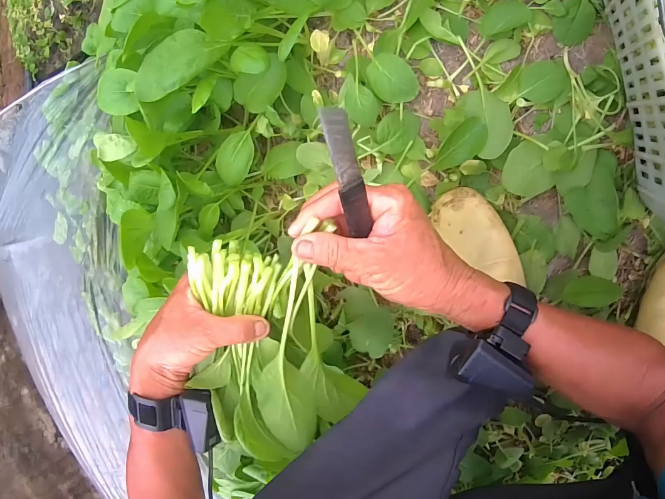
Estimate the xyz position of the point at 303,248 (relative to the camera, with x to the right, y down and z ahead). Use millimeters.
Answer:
(-21, -1, 287)

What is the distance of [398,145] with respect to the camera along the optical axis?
0.46 metres

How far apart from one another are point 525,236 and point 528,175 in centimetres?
9.3

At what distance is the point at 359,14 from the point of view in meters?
0.40

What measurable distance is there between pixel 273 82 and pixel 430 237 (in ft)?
0.99

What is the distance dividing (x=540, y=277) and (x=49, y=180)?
1211mm

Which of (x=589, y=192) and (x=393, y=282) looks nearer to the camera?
(x=393, y=282)

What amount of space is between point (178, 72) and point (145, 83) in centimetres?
5.4

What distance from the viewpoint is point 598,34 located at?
1.009 ft

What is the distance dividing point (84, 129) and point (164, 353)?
37.56 inches

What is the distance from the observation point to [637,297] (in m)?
0.38

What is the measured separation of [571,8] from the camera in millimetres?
297

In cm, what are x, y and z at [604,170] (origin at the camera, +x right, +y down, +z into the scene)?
(30.5, -8.1, 34.6)

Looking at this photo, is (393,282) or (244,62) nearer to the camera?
(393,282)

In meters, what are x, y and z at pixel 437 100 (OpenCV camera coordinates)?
(0.127, -0.179, 0.429)

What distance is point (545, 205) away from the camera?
0.41 meters

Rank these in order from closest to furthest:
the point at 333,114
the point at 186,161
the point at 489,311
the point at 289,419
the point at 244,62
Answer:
the point at 333,114 < the point at 489,311 < the point at 289,419 < the point at 244,62 < the point at 186,161

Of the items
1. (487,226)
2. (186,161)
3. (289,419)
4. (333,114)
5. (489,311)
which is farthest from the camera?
(186,161)

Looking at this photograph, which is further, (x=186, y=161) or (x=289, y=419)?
(x=186, y=161)

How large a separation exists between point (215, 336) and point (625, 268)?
1.570 ft

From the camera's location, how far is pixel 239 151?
470mm

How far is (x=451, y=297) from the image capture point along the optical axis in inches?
10.90

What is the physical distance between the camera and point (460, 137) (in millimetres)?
408
